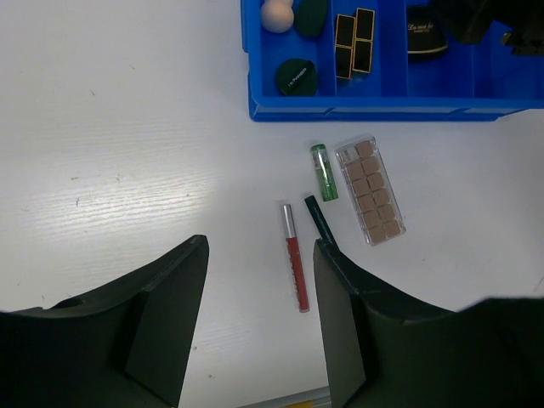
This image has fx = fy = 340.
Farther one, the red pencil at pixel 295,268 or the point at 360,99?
red pencil at pixel 295,268
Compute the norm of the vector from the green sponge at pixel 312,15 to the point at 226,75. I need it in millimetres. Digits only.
117
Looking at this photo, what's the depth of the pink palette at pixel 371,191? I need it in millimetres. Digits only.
413
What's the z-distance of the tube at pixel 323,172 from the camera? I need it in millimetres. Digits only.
399
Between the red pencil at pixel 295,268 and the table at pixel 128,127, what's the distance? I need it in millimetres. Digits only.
249
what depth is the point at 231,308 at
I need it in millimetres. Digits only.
395
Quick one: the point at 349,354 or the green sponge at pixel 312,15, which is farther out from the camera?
green sponge at pixel 312,15
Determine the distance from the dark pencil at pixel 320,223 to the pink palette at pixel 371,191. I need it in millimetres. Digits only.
76
